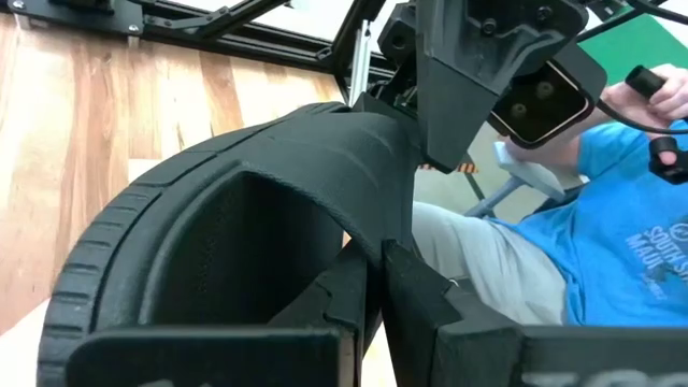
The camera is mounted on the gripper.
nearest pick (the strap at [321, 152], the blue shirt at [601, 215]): The strap
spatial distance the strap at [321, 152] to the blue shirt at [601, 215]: 913 mm
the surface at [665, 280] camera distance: 710 mm
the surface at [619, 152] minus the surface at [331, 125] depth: 641 mm
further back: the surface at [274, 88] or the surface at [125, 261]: The surface at [274, 88]
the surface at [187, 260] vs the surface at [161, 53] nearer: The surface at [187, 260]
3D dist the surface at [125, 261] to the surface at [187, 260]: 15 mm
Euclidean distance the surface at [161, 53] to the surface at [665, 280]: 1010 mm
